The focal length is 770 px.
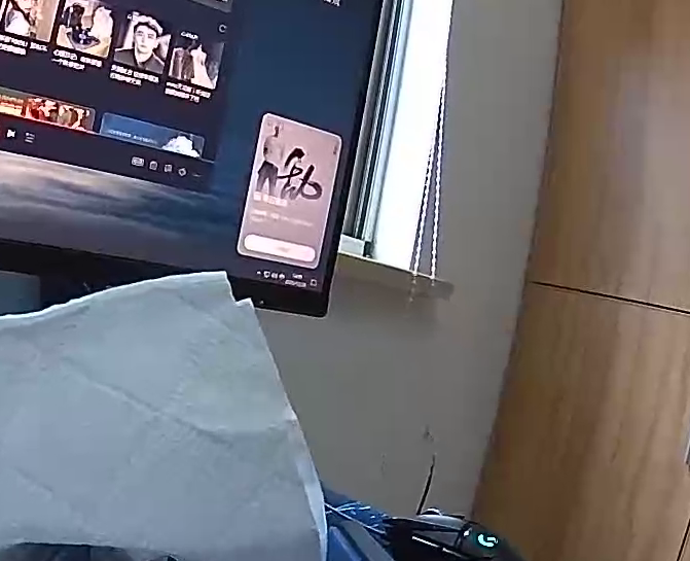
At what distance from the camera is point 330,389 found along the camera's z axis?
1.041 meters

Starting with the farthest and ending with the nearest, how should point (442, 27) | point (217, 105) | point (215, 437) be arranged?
point (442, 27) → point (217, 105) → point (215, 437)

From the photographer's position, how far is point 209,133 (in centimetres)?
53.8

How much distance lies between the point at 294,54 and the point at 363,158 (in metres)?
0.563

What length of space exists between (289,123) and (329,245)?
0.343 ft

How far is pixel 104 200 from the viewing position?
49.4 centimetres

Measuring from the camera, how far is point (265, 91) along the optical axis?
56.4 centimetres

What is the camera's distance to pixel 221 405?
0.416 ft

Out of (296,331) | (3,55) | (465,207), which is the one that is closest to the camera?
(3,55)

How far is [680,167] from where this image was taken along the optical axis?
1267mm

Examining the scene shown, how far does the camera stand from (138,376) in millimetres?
124

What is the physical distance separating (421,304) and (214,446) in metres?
1.068

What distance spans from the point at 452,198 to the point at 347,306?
0.296 metres

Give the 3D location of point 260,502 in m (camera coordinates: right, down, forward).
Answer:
(-0.014, 0.037, 0.124)

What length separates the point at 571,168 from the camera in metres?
1.403

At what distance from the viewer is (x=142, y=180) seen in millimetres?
511

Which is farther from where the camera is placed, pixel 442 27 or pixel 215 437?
pixel 442 27

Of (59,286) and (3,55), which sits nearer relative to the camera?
(3,55)

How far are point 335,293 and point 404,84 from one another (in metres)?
0.359

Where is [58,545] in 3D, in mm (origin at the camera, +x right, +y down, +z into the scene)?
(-45, 43, 112)

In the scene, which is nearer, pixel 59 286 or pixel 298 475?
pixel 298 475

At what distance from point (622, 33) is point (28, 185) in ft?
4.056

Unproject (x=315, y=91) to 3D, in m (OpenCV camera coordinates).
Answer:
(-0.020, -0.149, 0.591)
